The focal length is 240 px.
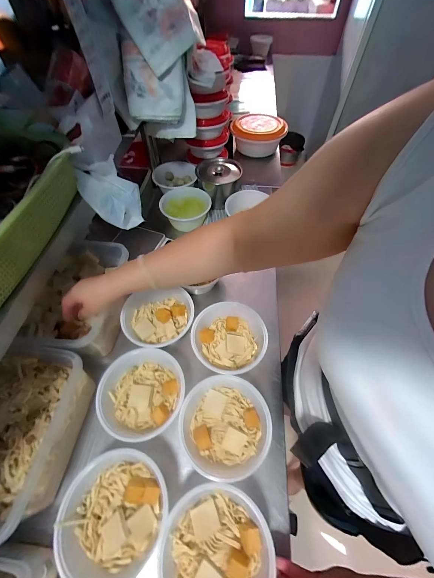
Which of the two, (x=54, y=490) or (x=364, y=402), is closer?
(x=364, y=402)

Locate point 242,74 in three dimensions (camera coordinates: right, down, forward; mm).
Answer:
(172, -1493, 1677)

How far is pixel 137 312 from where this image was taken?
0.603m

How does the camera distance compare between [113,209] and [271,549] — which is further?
[113,209]

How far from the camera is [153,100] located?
2.007 feet

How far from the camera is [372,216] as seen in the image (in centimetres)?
19.8

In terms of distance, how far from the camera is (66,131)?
1.377 feet

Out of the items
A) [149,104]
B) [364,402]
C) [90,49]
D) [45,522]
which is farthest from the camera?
[149,104]

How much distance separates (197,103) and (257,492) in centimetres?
101.0

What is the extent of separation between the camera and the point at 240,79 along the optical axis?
168.1 cm

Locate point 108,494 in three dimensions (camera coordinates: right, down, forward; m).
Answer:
(-0.183, 0.346, 0.409)

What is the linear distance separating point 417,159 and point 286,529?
574 mm

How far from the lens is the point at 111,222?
1.663 feet

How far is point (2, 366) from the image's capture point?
44.9 centimetres

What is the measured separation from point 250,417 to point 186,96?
79.6 centimetres

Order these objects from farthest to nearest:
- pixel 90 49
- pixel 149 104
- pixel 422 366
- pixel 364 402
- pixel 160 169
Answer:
pixel 160 169 > pixel 149 104 > pixel 90 49 > pixel 364 402 > pixel 422 366

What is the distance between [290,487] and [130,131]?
140.0cm

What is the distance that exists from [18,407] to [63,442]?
98 millimetres

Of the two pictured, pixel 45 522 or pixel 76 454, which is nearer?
pixel 45 522

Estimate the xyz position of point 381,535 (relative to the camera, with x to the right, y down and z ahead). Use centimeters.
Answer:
(20.5, 30.8, 30.5)

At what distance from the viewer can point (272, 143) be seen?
1.020 m

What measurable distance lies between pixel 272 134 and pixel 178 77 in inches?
21.14

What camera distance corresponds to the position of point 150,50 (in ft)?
1.823
